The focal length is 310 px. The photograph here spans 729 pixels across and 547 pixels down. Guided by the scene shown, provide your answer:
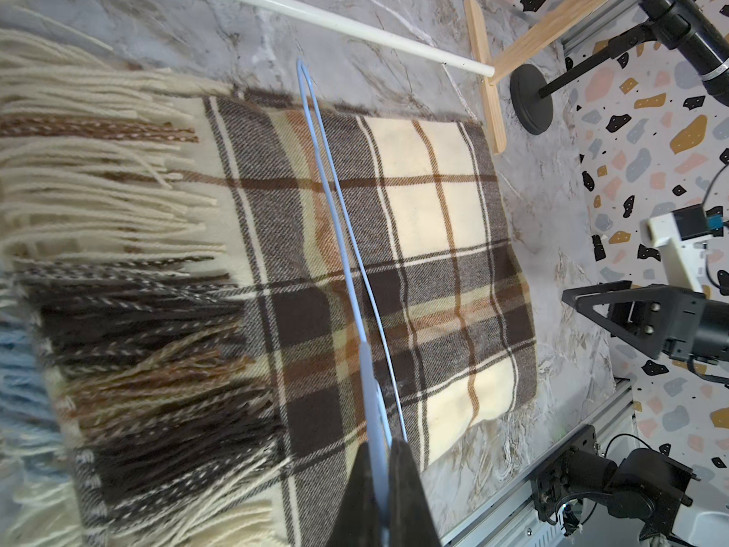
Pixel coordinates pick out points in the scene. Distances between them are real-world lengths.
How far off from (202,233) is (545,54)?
2.298 ft

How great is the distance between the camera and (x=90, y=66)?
0.708ft

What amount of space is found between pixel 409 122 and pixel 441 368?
0.254m

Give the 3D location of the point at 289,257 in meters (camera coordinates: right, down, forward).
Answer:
(-0.058, -0.011, 0.246)

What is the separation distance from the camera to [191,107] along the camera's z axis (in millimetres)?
243

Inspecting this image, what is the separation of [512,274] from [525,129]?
0.277 meters

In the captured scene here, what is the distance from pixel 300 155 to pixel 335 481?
253 mm

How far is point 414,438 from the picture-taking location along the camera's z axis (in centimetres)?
29.5

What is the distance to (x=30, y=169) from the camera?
0.573 ft

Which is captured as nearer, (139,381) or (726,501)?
(139,381)

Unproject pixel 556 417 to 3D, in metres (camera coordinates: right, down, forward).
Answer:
(0.322, 0.226, 0.482)

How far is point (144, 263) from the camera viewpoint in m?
0.195

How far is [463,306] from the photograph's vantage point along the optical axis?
347 mm

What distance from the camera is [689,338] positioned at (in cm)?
26.0

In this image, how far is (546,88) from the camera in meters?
0.509

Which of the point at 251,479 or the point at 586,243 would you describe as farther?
the point at 586,243

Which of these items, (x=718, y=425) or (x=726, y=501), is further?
(x=718, y=425)

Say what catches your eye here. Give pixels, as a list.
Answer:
- blue wire (334, 213)
